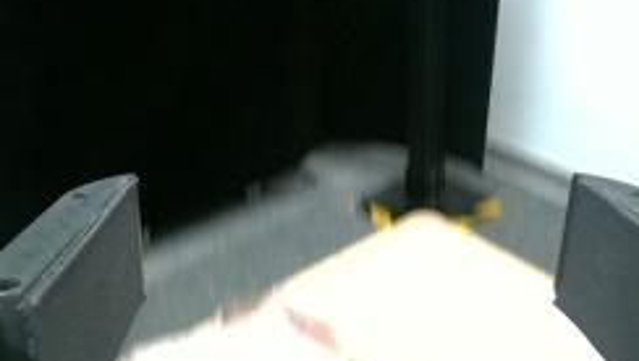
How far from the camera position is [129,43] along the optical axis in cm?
128.6

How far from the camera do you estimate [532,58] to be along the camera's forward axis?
1.704m

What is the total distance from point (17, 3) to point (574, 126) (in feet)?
4.853

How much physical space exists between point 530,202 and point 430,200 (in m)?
0.310

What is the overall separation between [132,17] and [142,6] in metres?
0.033

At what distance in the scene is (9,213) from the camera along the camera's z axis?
1.305 metres

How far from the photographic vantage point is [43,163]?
1.293 meters

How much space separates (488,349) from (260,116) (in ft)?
3.839

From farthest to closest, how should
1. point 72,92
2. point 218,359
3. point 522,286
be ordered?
1. point 72,92
2. point 522,286
3. point 218,359

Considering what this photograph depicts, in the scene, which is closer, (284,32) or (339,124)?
(284,32)

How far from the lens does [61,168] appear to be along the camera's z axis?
4.345 ft

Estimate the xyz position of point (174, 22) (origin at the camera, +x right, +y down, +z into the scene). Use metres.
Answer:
(-0.343, -0.373, 1.323)

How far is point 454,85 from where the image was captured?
1598 mm

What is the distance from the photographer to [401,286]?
595 millimetres

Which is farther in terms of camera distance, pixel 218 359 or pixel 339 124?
pixel 339 124

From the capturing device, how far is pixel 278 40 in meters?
1.513

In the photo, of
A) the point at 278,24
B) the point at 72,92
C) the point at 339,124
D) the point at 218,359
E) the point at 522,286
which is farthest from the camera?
the point at 339,124

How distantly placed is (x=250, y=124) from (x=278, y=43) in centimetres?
23.8

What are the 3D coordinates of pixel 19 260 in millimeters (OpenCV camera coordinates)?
(-40, 11, 75)

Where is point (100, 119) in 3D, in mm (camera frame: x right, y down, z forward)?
(-517, -145, 1326)

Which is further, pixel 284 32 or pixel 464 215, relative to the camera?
pixel 464 215

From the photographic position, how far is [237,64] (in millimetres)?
1474

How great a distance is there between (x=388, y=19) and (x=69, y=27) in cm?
86.7
